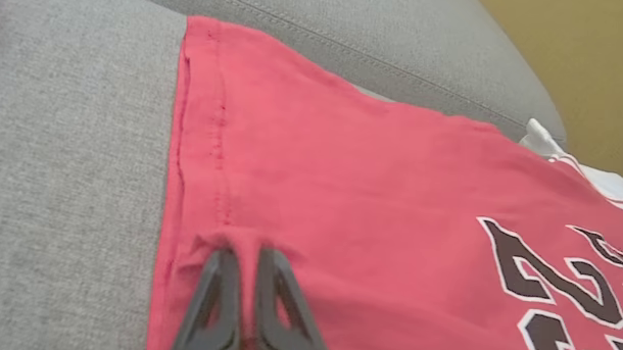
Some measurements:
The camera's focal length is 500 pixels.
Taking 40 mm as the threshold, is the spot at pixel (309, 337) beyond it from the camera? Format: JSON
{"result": true}

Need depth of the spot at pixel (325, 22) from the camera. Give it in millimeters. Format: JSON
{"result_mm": 498}

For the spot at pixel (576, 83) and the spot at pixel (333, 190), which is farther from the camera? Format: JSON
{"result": "spot at pixel (576, 83)"}

